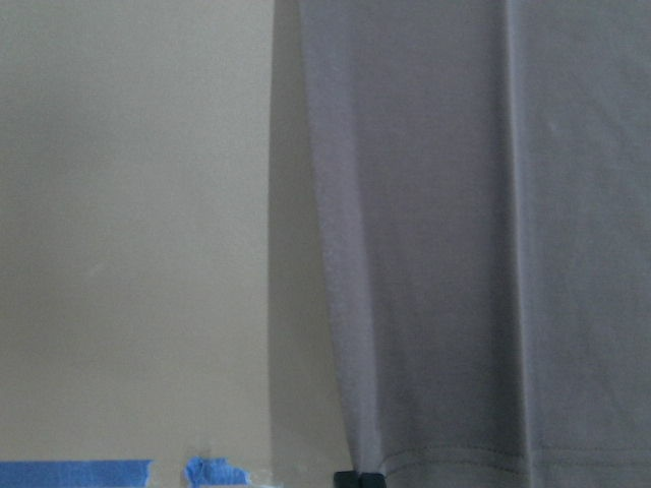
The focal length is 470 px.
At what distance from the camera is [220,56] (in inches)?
8.19

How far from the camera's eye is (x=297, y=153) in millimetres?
207

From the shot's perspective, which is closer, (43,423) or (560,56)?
(43,423)

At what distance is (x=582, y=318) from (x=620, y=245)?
4.1 cm

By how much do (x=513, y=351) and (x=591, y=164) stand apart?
0.320 ft

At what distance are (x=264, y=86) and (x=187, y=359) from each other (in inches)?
4.76

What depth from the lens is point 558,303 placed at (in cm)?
21.4

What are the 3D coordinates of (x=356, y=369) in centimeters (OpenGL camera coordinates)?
(1.2, -5.0, -19.3)

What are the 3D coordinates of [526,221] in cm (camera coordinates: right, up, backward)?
(9.2, 1.2, -21.6)

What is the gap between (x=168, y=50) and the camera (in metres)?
0.205

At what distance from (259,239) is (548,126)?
14.6cm

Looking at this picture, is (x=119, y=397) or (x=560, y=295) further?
(x=560, y=295)

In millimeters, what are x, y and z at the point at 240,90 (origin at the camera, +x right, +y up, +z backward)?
(-37, 68, -207)

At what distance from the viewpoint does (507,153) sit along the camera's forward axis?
0.219m

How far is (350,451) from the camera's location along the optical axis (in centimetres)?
18.6

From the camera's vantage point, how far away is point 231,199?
0.201m

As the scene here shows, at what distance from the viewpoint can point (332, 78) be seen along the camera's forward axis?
0.697ft

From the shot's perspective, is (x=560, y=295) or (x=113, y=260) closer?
(x=113, y=260)

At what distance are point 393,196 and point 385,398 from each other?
0.086 meters

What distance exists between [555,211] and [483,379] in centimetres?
8.4

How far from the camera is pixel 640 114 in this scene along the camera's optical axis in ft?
0.762
